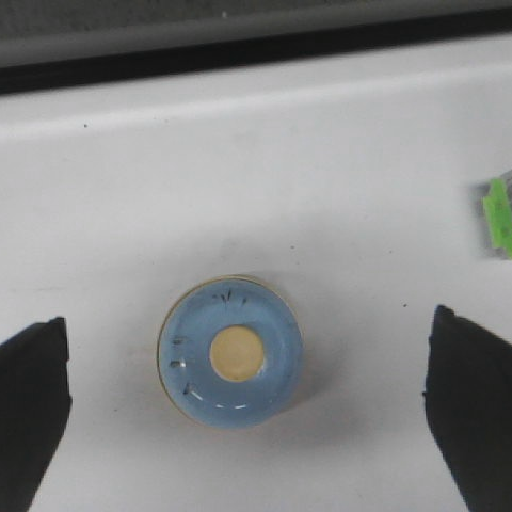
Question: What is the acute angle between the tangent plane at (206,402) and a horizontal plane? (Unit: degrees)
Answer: 15

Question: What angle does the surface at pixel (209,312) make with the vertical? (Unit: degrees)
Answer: 72

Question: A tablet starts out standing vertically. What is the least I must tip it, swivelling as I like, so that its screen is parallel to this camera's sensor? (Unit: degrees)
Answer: 80

